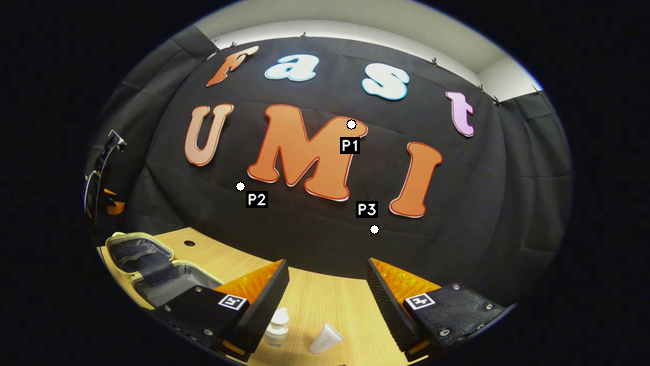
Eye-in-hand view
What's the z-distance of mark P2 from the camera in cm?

53.7

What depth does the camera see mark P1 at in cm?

50.9

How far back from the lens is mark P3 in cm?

53.8

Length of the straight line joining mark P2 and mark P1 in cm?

46.0

